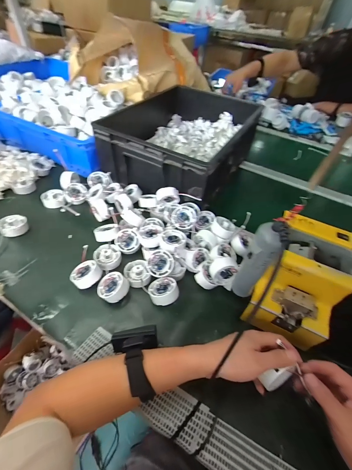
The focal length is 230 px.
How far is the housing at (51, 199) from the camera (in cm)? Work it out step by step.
Opposite edges: (40, 199), (65, 199)
Real span ≈ 6.8 cm
Span in pixels = 65 - 40 = 25 px
Depth = focal length · real span / span in pixels = 230 · 6.8 / 25 = 62.6 cm
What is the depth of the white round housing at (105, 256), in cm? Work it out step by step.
Opposite edges: (99, 246), (117, 267)
Real span ≈ 6.0 cm
Span in pixels = √((117 - 99)² + (267 - 246)²) = 28 px
Depth = focal length · real span / span in pixels = 230 · 6.0 / 28 = 49.3 cm
